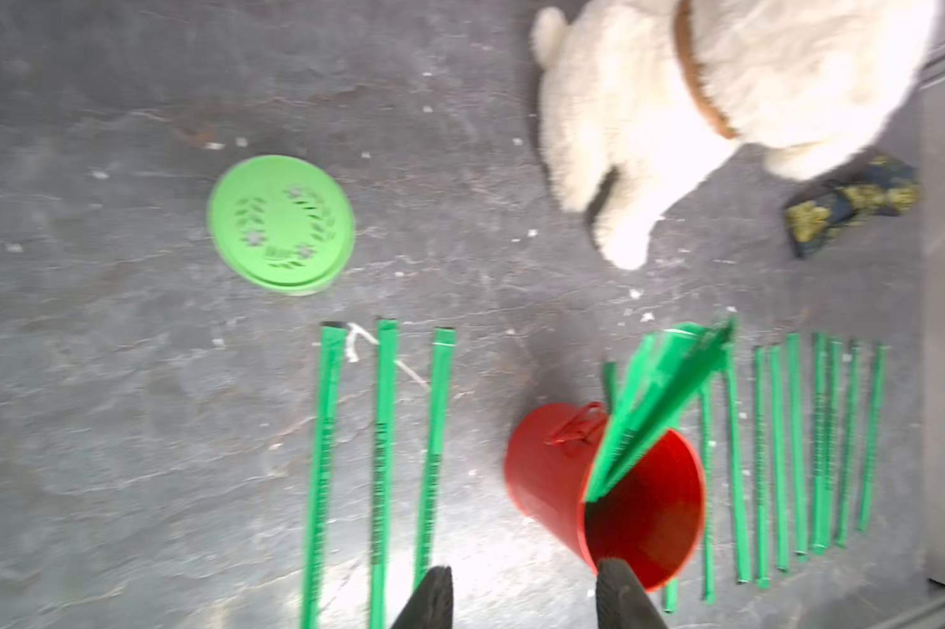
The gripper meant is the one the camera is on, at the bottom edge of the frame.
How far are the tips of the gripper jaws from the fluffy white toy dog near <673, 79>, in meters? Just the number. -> 0.280
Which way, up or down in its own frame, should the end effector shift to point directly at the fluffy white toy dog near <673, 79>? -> up
